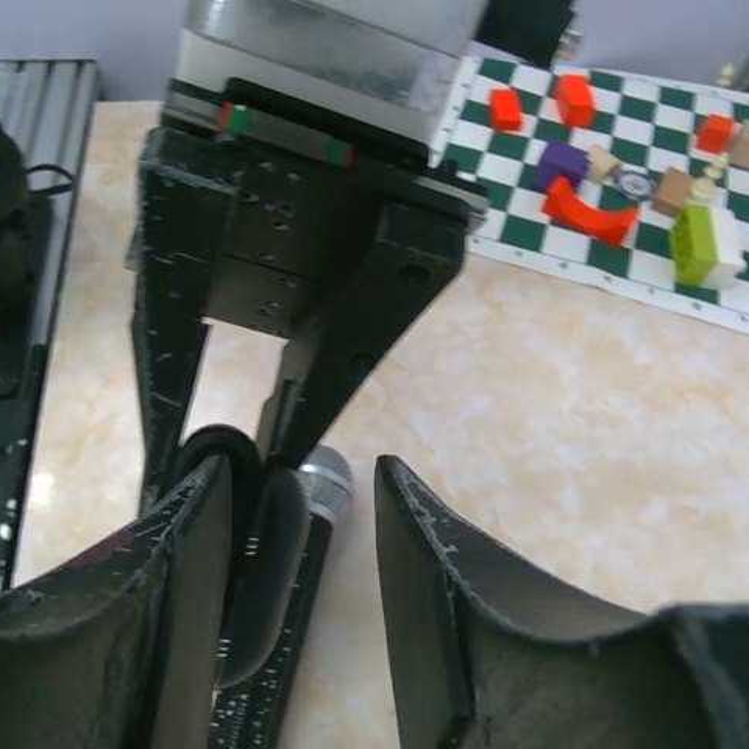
Say whether the microphone at <255, 701> is left of the gripper. Answer: Yep.
Give me the range from the camera to the microphone at <255, 701>. Answer: 13.7 inches, roughly.
